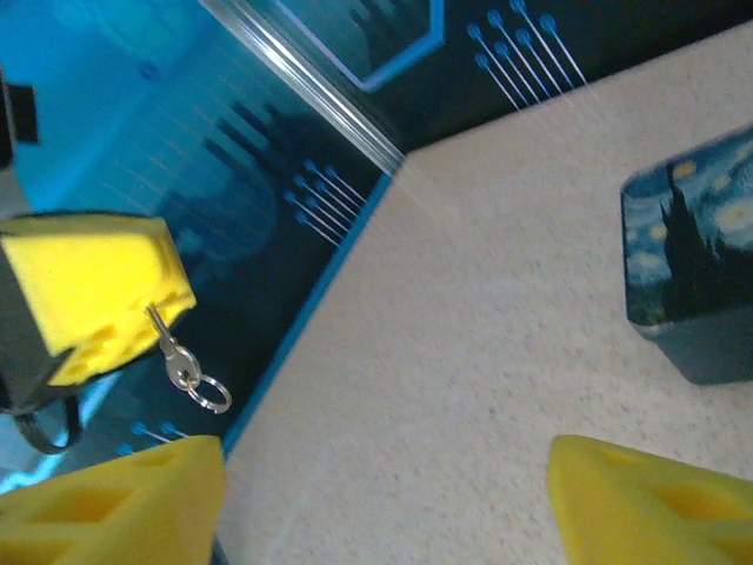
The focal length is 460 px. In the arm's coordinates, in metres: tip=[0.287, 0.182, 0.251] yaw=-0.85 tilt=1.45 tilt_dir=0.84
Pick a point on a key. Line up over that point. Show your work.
Key: pixel (173, 353)
Going straight down, the gripper lands: below the image
Error right in the image ≈ -0.058 m
Error up in the image ≈ 0.047 m
Image right, in the arm's axes = (cos(yaw), sin(yaw)) = (cos(-0.85), sin(-0.85)) = (0.660, -0.751)
Image up, in the arm's axes = (-sin(yaw), cos(yaw)) = (0.751, 0.660)
Move = error right * image right + error up * image up = -0.058 * (0.660, -0.751) + 0.047 * (0.751, 0.660) = (-0.003, 0.075) m
Target = tip + move = (0.287, 0.182) + (-0.003, 0.075) = (0.284, 0.257) m
Length of the move = sqrt((-0.003)^2 + 0.075^2) = 0.075 m
Already lined up (within 0.02 m)? 0.075 >= 0.02, so no
